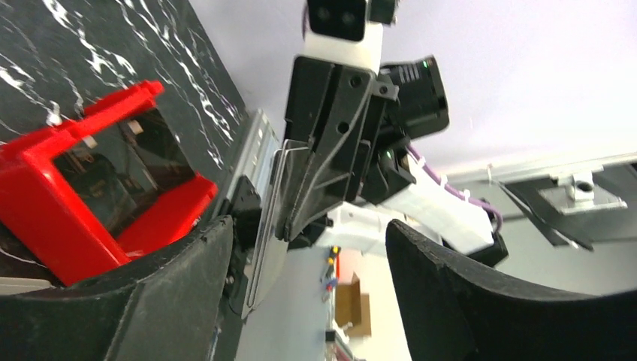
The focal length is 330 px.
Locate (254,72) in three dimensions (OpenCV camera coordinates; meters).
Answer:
(-0.111, -0.210, 0.614)

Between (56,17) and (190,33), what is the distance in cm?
22.3

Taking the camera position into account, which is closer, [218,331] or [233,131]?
[218,331]

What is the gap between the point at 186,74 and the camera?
0.47 metres

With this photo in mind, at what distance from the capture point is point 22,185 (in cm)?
19.4

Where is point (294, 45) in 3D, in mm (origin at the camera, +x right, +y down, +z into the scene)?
(-32, -245, 574)

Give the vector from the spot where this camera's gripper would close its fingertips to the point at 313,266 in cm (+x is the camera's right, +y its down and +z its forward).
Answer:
(0.5, 19.6, 69.0)

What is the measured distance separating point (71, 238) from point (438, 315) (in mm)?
229

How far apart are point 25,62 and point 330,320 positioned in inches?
32.01

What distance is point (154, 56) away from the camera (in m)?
0.41

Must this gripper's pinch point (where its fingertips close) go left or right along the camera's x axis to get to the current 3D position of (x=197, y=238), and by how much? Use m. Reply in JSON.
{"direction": "left", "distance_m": 0.037}

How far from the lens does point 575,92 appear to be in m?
0.61

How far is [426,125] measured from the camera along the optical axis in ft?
1.07

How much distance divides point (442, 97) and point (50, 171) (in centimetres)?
30.7

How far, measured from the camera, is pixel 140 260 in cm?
9.2

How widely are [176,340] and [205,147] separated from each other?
1.380 ft

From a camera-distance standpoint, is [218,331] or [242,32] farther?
[242,32]

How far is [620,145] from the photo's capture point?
0.67 metres

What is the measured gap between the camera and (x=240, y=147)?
0.58 meters

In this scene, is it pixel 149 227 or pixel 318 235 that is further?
pixel 318 235

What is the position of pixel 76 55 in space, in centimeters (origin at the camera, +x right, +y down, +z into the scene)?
(-22.3, -12.1, 30.3)

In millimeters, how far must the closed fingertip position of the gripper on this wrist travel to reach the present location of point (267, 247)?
49

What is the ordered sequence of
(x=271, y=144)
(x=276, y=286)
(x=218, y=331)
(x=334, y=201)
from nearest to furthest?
(x=334, y=201), (x=218, y=331), (x=276, y=286), (x=271, y=144)

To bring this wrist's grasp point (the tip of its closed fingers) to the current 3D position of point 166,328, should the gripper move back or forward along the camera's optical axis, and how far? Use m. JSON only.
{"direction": "back", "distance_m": 0.067}

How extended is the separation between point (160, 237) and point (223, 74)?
0.38 m

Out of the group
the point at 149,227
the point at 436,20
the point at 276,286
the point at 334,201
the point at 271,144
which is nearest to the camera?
the point at 334,201

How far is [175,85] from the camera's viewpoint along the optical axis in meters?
0.44
